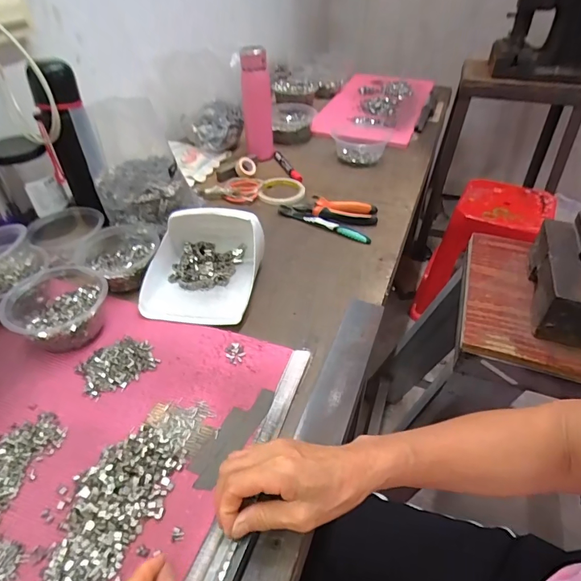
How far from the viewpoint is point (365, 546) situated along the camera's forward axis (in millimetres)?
512

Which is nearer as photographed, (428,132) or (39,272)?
(39,272)

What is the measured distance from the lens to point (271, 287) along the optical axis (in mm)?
596

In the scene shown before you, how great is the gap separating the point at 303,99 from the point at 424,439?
1.08 meters

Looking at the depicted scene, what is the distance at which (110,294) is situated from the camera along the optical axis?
585 millimetres

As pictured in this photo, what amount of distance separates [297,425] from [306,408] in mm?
20

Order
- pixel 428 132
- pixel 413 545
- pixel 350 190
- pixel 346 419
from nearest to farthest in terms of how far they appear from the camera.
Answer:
1. pixel 346 419
2. pixel 413 545
3. pixel 350 190
4. pixel 428 132

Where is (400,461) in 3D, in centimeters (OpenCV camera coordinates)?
(9.3, 14.4, 34.3)

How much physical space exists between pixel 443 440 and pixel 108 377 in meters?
0.36

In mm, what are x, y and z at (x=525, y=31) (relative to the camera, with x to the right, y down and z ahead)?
(782, -864, 1338)

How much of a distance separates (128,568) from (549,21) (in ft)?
5.80

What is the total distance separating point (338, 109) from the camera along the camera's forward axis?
110.4cm

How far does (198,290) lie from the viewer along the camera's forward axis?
0.59 meters

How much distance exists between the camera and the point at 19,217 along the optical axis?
0.64m

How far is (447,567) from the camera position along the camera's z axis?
0.49m

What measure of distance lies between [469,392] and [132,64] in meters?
0.95

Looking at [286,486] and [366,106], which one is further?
[366,106]

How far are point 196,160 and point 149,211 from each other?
1.043 feet

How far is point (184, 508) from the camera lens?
1.212 feet

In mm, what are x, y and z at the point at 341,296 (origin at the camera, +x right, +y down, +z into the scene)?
(73, 9, 580)

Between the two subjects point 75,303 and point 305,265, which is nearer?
point 75,303

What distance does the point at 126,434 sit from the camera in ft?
1.38

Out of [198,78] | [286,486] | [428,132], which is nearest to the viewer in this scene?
[286,486]
